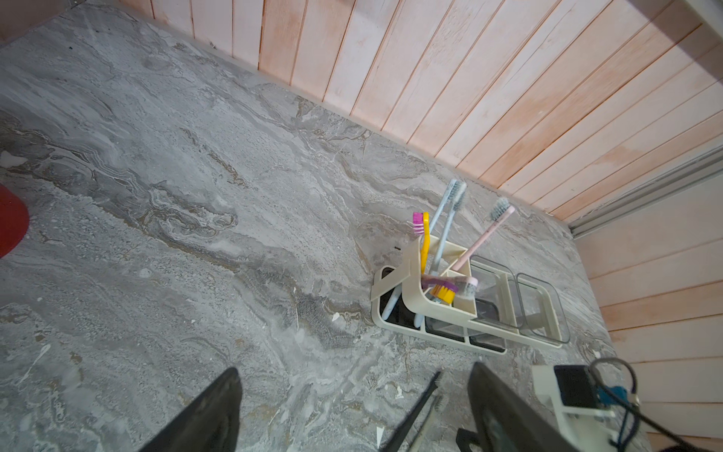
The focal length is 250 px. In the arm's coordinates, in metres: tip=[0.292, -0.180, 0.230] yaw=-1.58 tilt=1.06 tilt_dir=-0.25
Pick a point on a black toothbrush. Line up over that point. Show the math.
Black toothbrush: at (395, 438)
Where the gripper would land: (273, 388)
Offset right in the image ≈ 0.143 m
Offset up in the image ≈ -0.046 m
Image right, in the arm's axes = (cos(yaw), sin(yaw)) = (cos(-1.58), sin(-1.58)) = (-0.009, -1.000)
Image up, in the arm's axes = (-sin(yaw), cos(yaw)) = (1.000, -0.009)
Move = offset right × image right + offset up × image up = 0.143 × (-0.009, -1.000) + (-0.046) × (1.000, -0.009) = (-0.047, -0.143) m
Goal = tip + move = (0.292, -0.180) + (-0.047, -0.143) = (0.245, -0.323) m
Distance to move = √((-0.047)² + (-0.143)²) = 0.151 m
Lined up before moving (within 0.02 m)? 0.151 ≥ 0.02, so no
